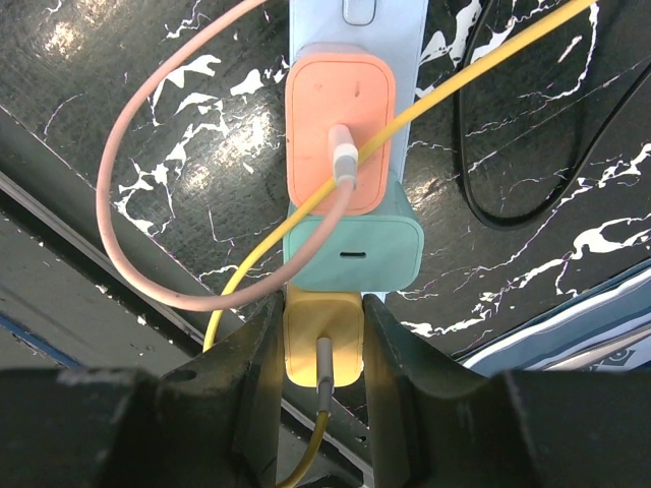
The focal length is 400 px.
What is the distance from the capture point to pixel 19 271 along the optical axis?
204 millimetres

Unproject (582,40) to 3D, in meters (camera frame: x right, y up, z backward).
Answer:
(0.100, 0.082, -0.156)

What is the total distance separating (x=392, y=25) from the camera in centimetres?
12.7

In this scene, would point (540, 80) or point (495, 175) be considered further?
point (495, 175)

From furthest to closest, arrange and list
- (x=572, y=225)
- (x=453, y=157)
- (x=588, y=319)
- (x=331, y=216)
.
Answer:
(x=588, y=319) → (x=572, y=225) → (x=453, y=157) → (x=331, y=216)

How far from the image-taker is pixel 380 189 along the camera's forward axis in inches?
4.42

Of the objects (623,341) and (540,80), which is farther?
(623,341)

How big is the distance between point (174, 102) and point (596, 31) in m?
0.171

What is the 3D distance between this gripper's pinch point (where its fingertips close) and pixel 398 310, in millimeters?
89

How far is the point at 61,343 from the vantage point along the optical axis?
0.230 m

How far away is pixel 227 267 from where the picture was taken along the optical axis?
20.8 cm

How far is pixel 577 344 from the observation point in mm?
240

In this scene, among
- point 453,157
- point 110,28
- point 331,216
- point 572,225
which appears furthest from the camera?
point 572,225

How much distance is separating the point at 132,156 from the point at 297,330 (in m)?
0.124

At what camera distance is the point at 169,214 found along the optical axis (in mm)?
191

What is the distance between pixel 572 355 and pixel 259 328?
0.222 meters

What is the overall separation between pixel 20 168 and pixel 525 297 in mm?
265

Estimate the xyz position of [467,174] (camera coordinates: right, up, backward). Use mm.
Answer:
(63, 34, -182)

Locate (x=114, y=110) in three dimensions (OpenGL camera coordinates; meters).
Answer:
(-0.090, 0.058, -0.165)

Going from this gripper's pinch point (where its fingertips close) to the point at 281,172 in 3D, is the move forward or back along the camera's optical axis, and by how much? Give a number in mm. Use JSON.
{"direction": "forward", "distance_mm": 32}

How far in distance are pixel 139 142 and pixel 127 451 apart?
6.62 inches

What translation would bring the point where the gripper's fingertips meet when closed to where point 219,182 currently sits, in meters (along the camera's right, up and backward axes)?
(-0.049, 0.050, -0.034)

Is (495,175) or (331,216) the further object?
(495,175)

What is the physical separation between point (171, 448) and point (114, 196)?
182mm

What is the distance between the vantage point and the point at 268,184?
0.184m

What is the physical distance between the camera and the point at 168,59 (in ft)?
0.510

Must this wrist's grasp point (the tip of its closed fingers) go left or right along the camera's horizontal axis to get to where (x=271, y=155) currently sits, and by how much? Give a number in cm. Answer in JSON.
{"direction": "left", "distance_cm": 2.4}
